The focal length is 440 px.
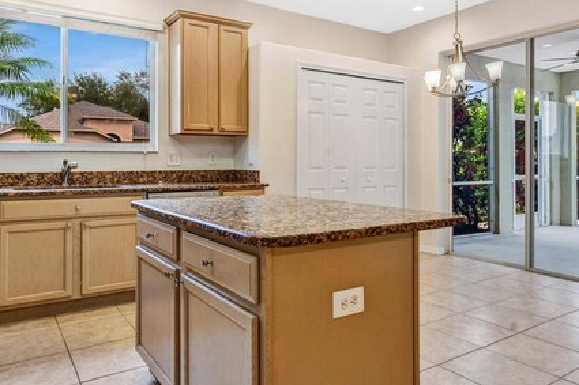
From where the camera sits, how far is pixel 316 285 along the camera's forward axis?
1424mm

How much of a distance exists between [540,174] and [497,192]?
0.59m

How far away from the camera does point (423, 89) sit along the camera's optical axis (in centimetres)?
558

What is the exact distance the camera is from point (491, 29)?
483 cm

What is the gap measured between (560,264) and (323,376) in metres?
4.21

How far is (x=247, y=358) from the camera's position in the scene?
1403 millimetres

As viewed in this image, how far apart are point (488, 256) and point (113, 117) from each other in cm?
436

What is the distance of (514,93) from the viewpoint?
504cm

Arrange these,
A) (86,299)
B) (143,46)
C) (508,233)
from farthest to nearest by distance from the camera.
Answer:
(508,233) > (143,46) > (86,299)

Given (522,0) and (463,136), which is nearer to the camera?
(522,0)

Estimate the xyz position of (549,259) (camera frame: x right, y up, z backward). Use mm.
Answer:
(2669, -671, -4807)

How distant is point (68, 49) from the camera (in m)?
3.76

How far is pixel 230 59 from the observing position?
4.29 metres

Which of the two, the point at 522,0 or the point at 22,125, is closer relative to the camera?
the point at 22,125

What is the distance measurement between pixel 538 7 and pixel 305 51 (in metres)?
2.33

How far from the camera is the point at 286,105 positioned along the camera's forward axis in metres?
4.43

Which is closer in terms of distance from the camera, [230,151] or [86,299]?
[86,299]

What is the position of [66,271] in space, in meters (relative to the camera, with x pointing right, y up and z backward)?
(-1.65, -0.58, -3.21)

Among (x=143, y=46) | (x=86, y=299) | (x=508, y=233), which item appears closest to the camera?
(x=86, y=299)

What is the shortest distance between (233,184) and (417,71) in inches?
117

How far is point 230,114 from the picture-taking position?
4.34 metres

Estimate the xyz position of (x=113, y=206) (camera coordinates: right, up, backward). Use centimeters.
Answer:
(-137, -10, -337)

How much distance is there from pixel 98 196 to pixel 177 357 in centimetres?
182
